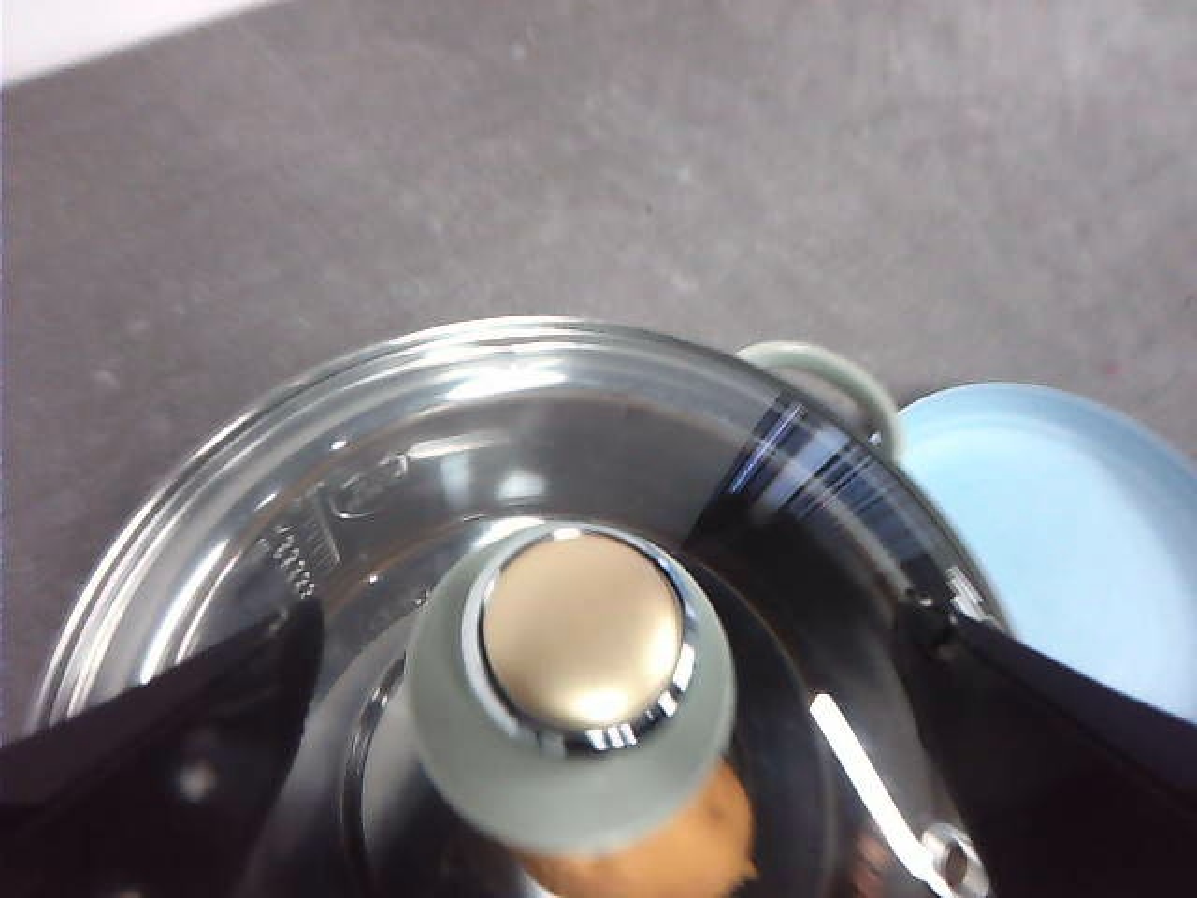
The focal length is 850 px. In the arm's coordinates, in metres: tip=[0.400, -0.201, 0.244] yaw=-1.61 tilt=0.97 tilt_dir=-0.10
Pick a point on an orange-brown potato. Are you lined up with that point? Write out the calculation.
Orange-brown potato: pixel (700, 855)
Spot straight below the gripper: (598, 691)
Gap right in the image: about 0.035 m
Gap up in the image: about -0.011 m
Image right, in the arm's axes = (cos(yaw), sin(yaw)) = (cos(-1.61), sin(-1.61)) = (-0.039, -0.999)
Image up, in the arm's axes = (-sin(yaw), cos(yaw)) = (0.999, -0.039)
Move = gap right * image right + gap up * image up = 0.035 * (-0.039, -0.999) + (-0.011) * (0.999, -0.039) = (-0.012, -0.035) m
Target = tip + move = (0.400, -0.201) + (-0.012, -0.035) = (0.388, -0.236) m
Length of the move = sqrt((-0.012)^2 + (-0.035)^2) = 0.037 m
Lined up (within 0.02 m)? 0.037 >= 0.02, so no
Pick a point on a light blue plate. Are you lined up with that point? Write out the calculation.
Light blue plate: pixel (1070, 504)
Spot straight below the gripper: (598, 691)
Gap right in the image: about 0.244 m
Gap up in the image: about 0.162 m
Image right, in the arm's axes = (cos(yaw), sin(yaw)) = (cos(-1.61), sin(-1.61)) = (-0.039, -0.999)
Image up, in the arm's axes = (-sin(yaw), cos(yaw)) = (0.999, -0.039)
Move = gap right * image right + gap up * image up = 0.244 * (-0.039, -0.999) + 0.162 * (0.999, -0.039) = (0.152, -0.250) m
Target = tip + move = (0.400, -0.201) + (0.152, -0.250) = (0.552, -0.451) m
Length of the move = sqrt(0.152^2 + (-0.250)^2) = 0.293 m
Lined up (within 0.02 m)? 0.293 >= 0.02, so no
